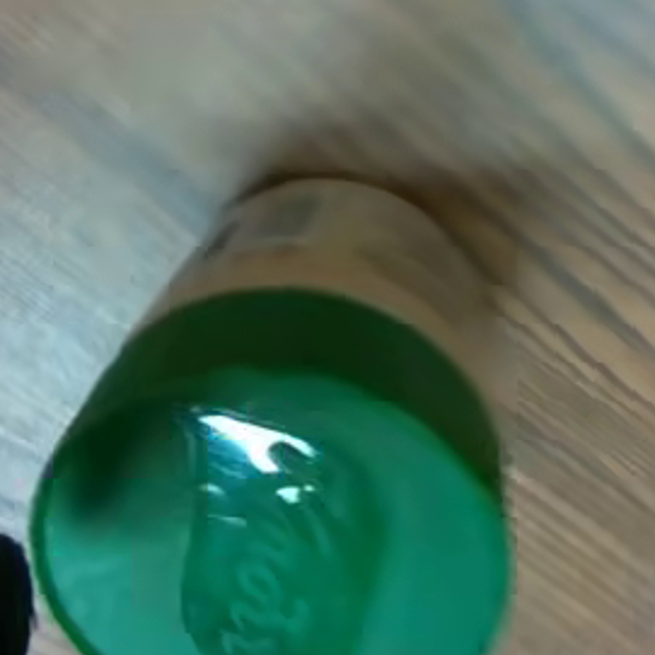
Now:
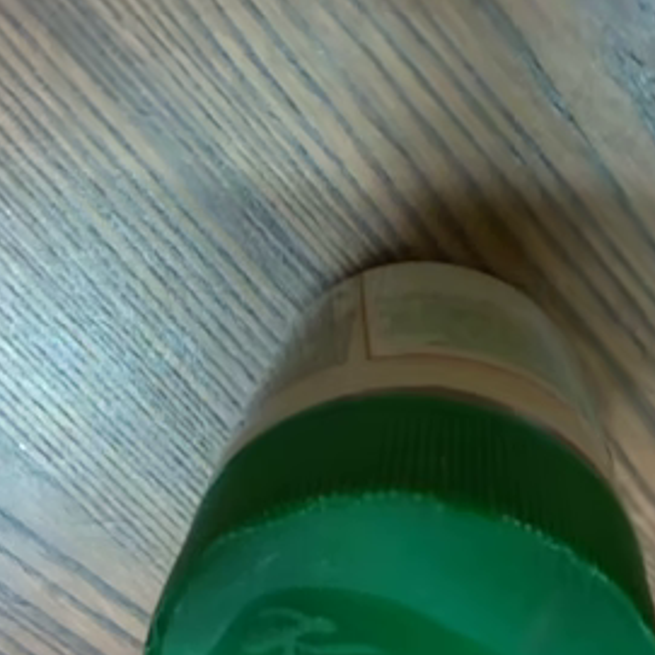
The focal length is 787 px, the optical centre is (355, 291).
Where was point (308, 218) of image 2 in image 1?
[205, 161]
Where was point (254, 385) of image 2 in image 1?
hidden
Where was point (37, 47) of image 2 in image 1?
out of view
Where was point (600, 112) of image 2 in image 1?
out of view
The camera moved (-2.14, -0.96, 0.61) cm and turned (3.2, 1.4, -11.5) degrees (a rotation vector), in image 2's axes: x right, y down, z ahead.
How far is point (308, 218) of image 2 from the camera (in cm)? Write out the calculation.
Match in image 1: (205, 161)
Lens distortion: small
Without the rotation = (205, 161) rotated by (-3.2, -1.4, 11.5) degrees = (211, 176)
Parallax in x = 211 - 308 = -97 px
Pixels from centre = 211 - 355 = -144 px
Depth = (focal length × move right - pixels from centre × move ahead) / parallax = (787 × (-2.14) - (-144) × 0.61) / (-97) = (-1684.18 - (-87.84)) / (-97) = -1596.34 / (-97) = 16.5 cm
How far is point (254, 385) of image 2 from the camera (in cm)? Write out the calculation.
Match in image 1: hidden, so can't triangulate
Estimated depth ≈ 17.9 cm
